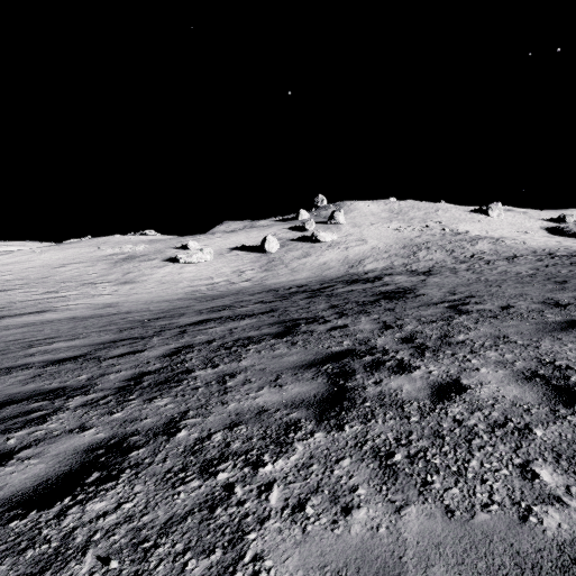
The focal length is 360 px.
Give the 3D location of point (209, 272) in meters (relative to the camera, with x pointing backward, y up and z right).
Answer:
(-36.57, 1.60, -7.76)

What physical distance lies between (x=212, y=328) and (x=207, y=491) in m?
7.14

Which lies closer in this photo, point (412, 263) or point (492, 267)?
point (492, 267)

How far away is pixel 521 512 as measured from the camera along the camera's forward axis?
70.9 inches

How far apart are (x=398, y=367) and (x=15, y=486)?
12.3ft

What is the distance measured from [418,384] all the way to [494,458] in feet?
4.91

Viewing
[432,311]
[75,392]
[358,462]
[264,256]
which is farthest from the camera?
[264,256]

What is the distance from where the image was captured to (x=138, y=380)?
512 cm

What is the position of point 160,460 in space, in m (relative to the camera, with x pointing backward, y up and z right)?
(-2.77, -1.28, -0.94)

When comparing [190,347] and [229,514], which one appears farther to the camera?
[190,347]

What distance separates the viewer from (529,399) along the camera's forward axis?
123 inches

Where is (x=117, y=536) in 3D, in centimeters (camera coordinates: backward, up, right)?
(-201, -132, -90)

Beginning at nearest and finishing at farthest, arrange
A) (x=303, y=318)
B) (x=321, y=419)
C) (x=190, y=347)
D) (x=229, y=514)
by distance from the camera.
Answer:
(x=229, y=514) → (x=321, y=419) → (x=190, y=347) → (x=303, y=318)

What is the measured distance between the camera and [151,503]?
2262 millimetres

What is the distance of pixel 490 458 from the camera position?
90.6 inches

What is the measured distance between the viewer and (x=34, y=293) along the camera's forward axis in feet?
93.1

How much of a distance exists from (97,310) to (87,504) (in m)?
19.4

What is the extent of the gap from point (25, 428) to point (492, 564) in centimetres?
412

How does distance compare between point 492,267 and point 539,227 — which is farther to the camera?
point 539,227

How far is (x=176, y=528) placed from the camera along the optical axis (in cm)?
202

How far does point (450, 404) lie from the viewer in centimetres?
319

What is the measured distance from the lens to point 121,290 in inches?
1192

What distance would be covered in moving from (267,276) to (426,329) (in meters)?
27.2
